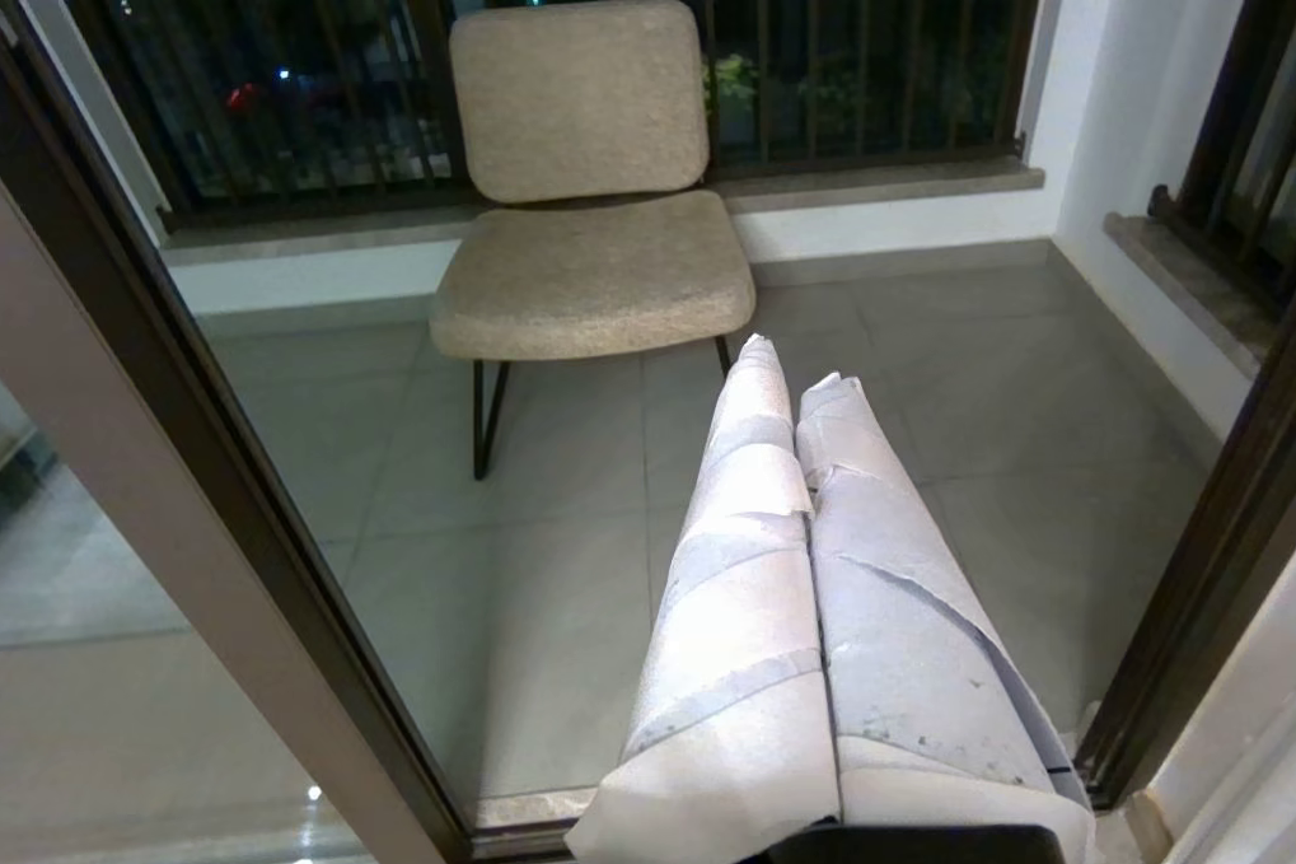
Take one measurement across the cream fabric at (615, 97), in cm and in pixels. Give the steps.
True size ≈ 51.2 cm
Endpoints: (461, 110), (700, 90)
Size in the image = sqrt((700 - 461)^2 + (110 - 90)^2) = 240 px
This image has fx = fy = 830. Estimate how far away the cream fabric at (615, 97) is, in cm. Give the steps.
Depth = focal length * true size / size in the image = 830 * 51.2 / 240 = 177.1 cm
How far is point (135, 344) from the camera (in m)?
0.525
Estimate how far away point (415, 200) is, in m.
2.110
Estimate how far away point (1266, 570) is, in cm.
75.7
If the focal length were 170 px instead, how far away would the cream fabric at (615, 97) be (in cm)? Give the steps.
Depth = focal length * true size / size in the image = 170 * 51.2 / 240 = 36.3 cm
